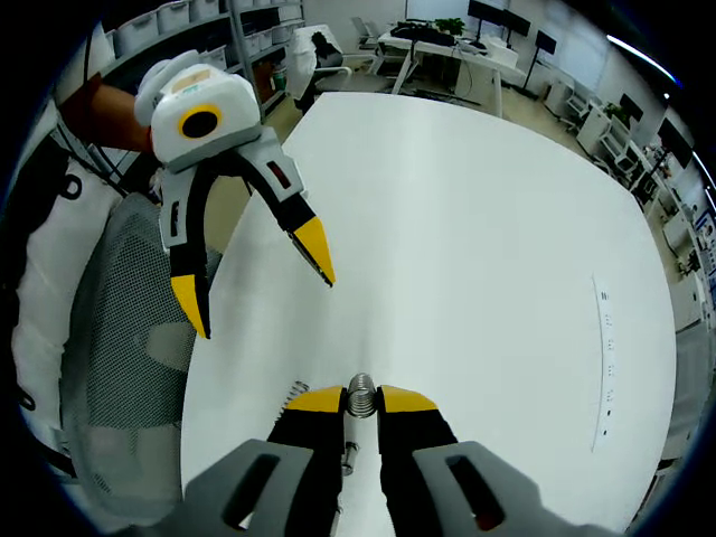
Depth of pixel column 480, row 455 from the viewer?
4.6 centimetres.

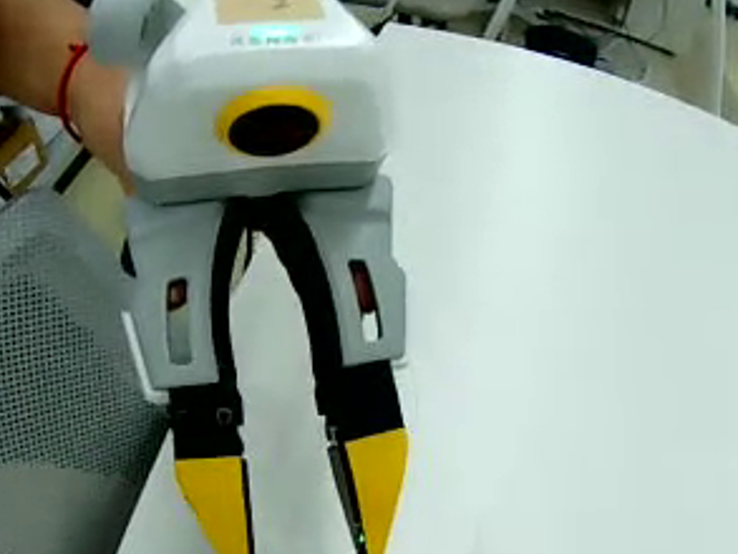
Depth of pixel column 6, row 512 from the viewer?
23.8 centimetres.

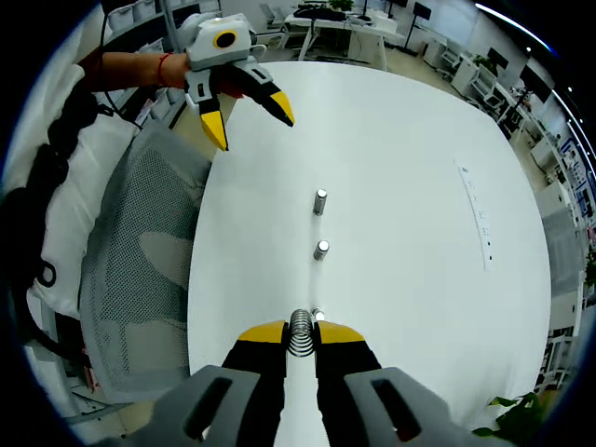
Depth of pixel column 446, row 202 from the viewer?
32.6 centimetres.

